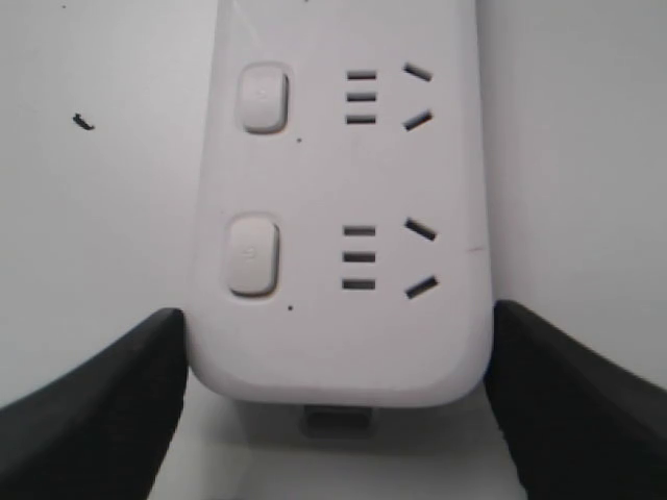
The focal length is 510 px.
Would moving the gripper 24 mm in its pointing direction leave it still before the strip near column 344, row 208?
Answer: no
